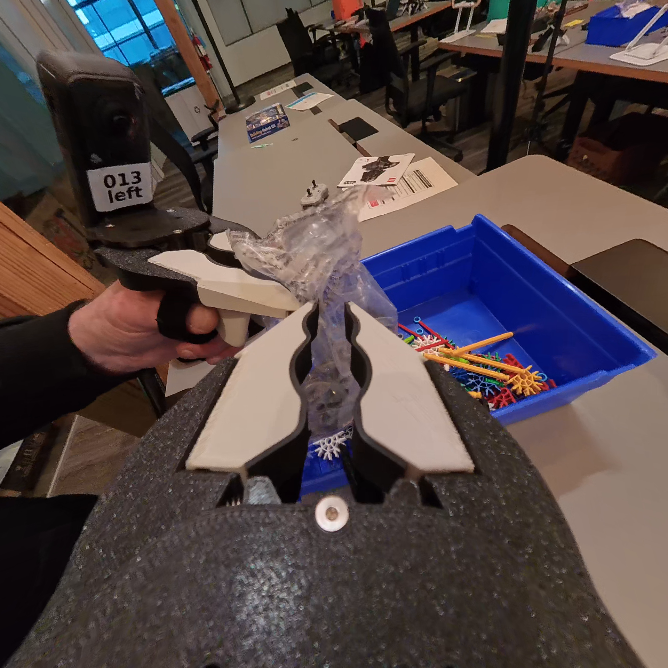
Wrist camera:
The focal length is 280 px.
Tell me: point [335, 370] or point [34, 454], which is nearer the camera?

point [335, 370]

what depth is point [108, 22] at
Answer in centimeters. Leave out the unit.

422.1

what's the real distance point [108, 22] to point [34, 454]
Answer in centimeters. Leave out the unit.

623.2

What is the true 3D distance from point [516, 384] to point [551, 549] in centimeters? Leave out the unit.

27.6

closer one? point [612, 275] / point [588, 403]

point [588, 403]

